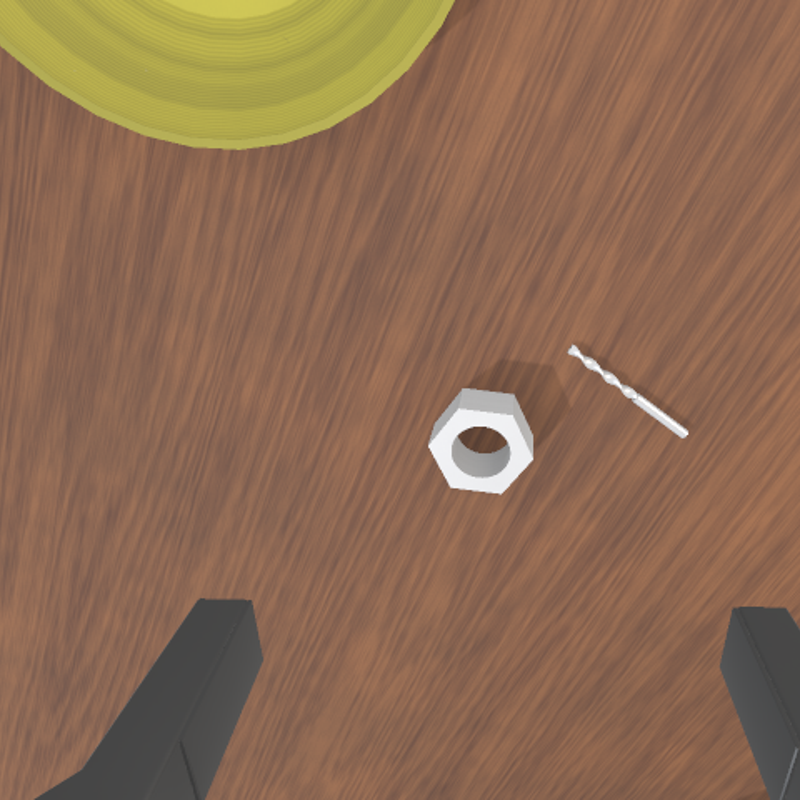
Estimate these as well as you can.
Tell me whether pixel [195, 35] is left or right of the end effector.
left

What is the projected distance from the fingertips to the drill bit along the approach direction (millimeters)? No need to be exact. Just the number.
161

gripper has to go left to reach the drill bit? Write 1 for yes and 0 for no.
0

